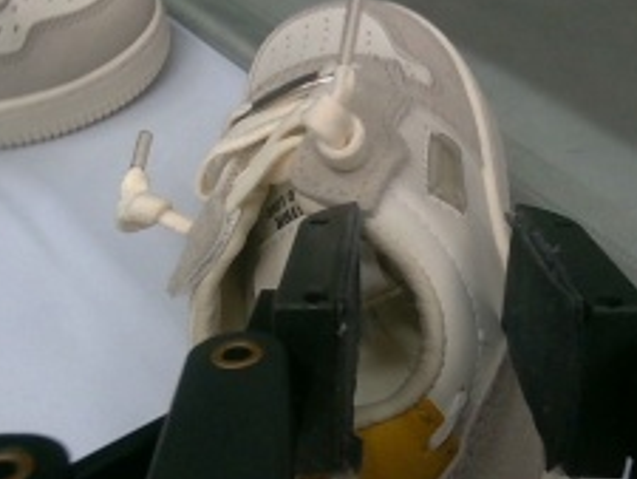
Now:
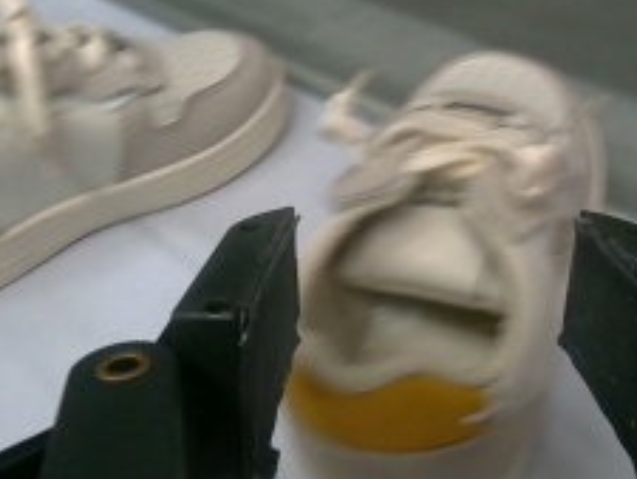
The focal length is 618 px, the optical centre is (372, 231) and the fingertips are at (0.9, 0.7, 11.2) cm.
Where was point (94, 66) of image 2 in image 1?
out of view
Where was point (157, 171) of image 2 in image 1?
out of view
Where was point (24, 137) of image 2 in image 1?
out of view
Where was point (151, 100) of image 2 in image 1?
out of view
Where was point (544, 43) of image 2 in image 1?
[467, 20]
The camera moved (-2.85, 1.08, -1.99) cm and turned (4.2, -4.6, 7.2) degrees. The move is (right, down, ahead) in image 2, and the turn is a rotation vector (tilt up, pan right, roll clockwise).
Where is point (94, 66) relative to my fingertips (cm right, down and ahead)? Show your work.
Same point in image 1: out of view, so can't triangulate
Estimated depth ≈ 20.3 cm
Right of the camera = (x − centre x) × depth ÷ focal length = (94 − 372) × 20.3 ÷ 618 = -9.1 cm
Down from the camera = (y − centre y) × depth ÷ focal length = (66 − 231) × 20.3 ÷ 618 = -5.4 cm
From the fingertips = (right, down, depth) − fingertips = (-9.1, -5.4, 20.3) − (0.9, 0.7, 11.2) = (-10.0, -6.1, 9.1) cm
Between the fingers? no
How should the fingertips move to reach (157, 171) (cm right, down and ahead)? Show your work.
Same point in image 1: out of view, so can't triangulate
Estimated depth ≈ 22.3 cm
Right of the camera = (x − centre x) × depth ÷ focal length = (157 − 372) × 22.3 ÷ 618 = -7.8 cm
Down from the camera = (y − centre y) × depth ÷ focal length = (171 − 231) × 22.3 ÷ 618 = -2.2 cm
From the fingertips = (right, down, depth) − fingertips = (-7.8, -2.2, 22.3) − (0.9, 0.7, 11.2) = (-8.7, -2.9, 11.1) cm
Between the fingers? no
